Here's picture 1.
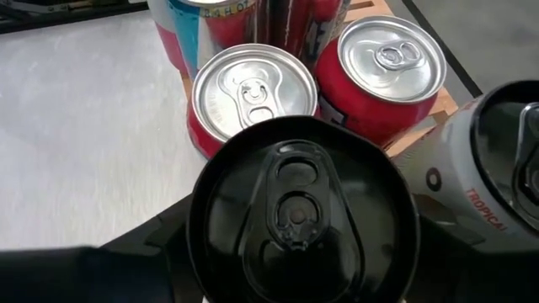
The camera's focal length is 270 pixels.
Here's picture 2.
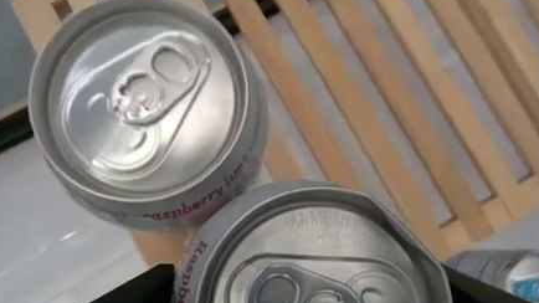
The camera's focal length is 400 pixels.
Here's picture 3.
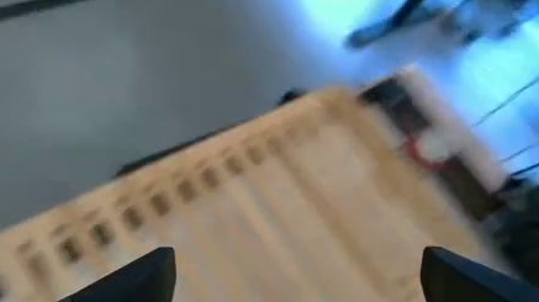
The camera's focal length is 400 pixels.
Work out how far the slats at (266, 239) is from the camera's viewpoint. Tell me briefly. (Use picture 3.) Roughly 367mm.
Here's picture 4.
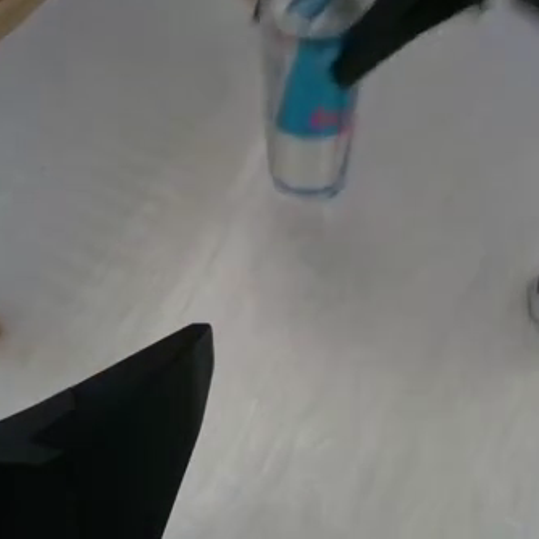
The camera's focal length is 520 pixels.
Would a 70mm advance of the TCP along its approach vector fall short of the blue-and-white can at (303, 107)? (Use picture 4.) Yep
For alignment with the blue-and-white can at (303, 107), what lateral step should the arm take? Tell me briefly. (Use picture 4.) For the blue-and-white can at (303, 107): 22mm to the left.
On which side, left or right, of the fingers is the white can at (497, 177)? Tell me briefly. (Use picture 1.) Right, I think.
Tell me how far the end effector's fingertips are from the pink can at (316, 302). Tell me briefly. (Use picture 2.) Distance is 26mm.
